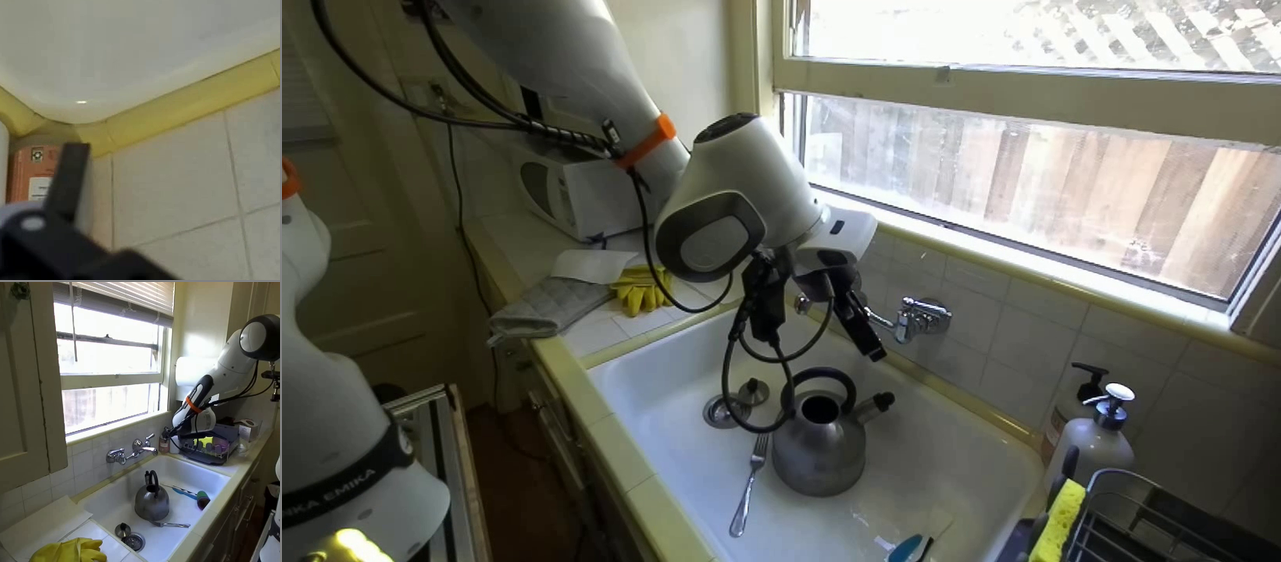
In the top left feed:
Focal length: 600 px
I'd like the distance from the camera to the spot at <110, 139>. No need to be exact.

The camera is 523 millimeters from the spot at <110, 139>.

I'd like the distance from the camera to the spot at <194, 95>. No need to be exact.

The camera is 488 millimeters from the spot at <194, 95>.

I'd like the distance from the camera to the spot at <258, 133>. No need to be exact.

The camera is 456 millimeters from the spot at <258, 133>.

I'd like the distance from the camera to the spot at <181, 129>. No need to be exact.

The camera is 497 millimeters from the spot at <181, 129>.

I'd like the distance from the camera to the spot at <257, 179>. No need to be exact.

The camera is 438 millimeters from the spot at <257, 179>.

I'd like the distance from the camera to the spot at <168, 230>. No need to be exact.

The camera is 459 millimeters from the spot at <168, 230>.

